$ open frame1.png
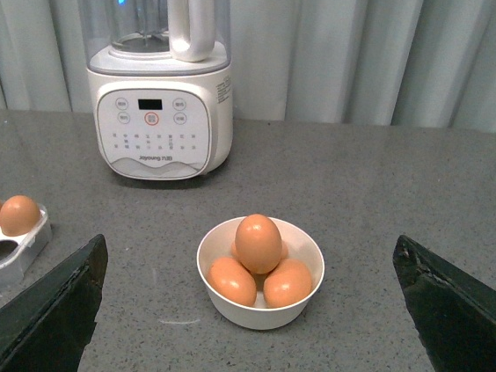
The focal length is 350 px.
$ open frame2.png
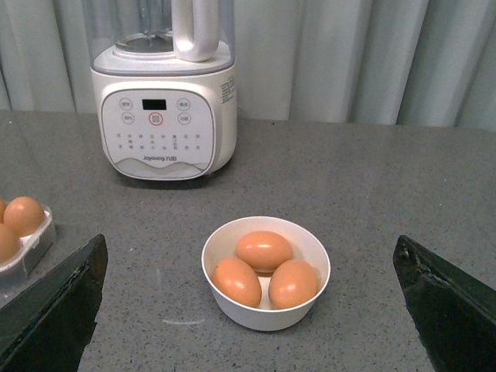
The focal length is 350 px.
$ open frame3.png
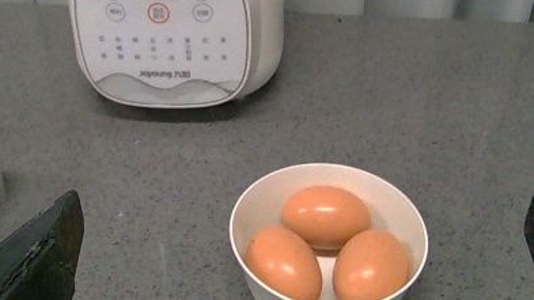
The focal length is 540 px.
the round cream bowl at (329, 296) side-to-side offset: right by 40 millimetres
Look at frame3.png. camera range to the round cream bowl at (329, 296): 329 millimetres
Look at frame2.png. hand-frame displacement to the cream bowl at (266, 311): right by 34 millimetres, down by 176 millimetres, forward by 111 millimetres
